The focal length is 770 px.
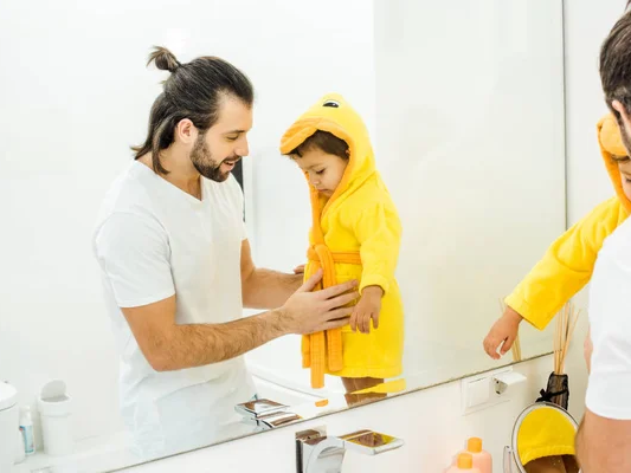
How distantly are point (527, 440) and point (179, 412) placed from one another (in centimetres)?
76

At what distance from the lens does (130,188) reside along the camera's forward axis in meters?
1.05

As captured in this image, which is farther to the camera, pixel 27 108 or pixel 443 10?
pixel 443 10

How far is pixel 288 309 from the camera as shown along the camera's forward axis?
123 centimetres

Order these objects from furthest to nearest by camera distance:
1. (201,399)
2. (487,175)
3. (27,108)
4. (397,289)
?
1. (487,175)
2. (397,289)
3. (201,399)
4. (27,108)

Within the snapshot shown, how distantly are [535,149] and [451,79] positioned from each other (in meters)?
0.32

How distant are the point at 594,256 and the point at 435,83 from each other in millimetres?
453

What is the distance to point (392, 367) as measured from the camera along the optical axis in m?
1.38

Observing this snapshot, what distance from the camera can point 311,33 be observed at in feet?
4.00

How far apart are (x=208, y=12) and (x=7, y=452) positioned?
65 cm

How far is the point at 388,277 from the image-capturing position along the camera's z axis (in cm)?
133

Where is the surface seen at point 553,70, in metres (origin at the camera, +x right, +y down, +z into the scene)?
(0.54, -0.38, 1.76)

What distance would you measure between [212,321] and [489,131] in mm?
812

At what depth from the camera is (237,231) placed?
1.17 metres

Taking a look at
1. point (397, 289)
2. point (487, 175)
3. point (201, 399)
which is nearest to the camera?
point (201, 399)

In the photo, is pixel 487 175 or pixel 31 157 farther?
pixel 487 175

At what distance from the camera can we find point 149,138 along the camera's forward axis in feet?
3.46

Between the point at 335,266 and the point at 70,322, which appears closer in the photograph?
the point at 70,322

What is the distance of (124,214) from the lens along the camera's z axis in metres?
1.04

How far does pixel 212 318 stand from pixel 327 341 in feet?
0.72

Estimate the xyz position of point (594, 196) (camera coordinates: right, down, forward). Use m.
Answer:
(0.63, -0.09, 1.75)

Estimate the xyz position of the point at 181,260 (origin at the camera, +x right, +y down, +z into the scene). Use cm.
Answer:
(-19, 3, 111)

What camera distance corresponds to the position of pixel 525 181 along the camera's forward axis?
1739mm
